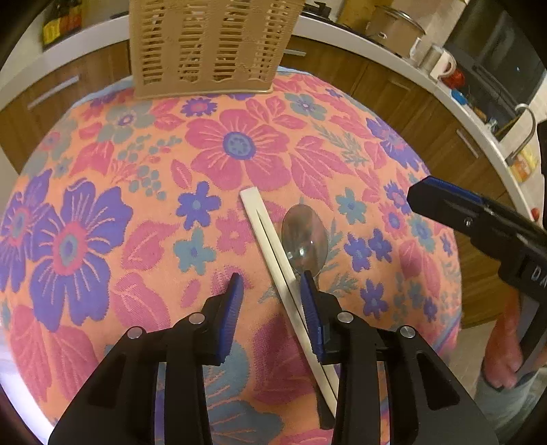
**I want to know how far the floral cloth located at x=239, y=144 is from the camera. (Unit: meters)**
0.182

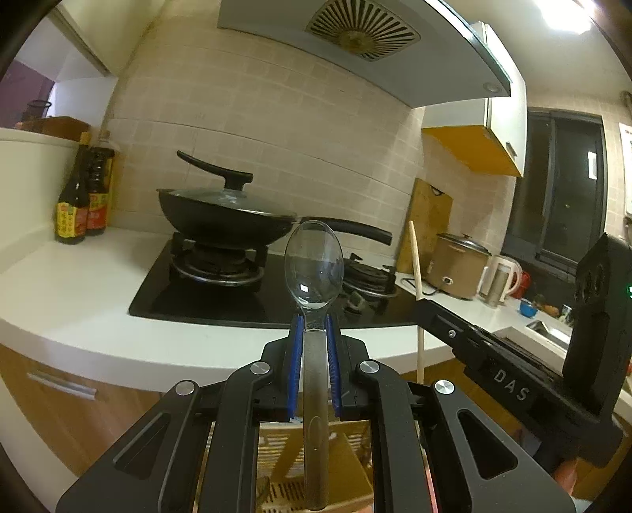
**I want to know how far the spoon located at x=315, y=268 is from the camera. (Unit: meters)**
0.146

